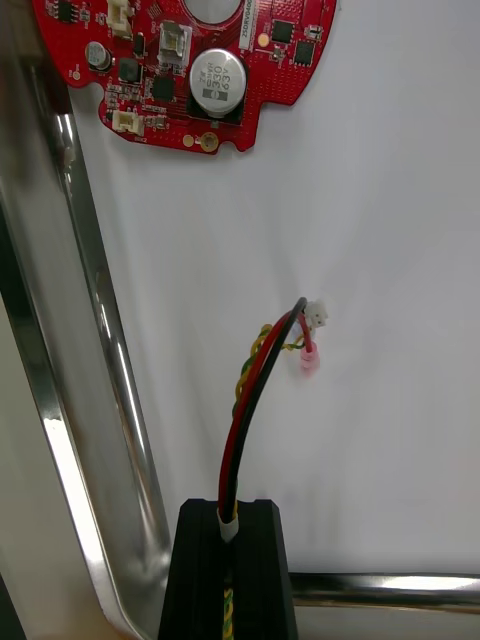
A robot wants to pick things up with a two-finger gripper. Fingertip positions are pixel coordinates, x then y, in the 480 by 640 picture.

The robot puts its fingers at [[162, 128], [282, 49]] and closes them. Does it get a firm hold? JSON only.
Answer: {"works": true}

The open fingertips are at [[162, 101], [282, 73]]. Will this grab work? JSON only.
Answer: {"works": true}

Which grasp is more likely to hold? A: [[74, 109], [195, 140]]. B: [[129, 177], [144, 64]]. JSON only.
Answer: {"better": "B", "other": "blocked"}

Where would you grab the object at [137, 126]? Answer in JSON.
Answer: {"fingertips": [[134, 171], [137, 72]]}

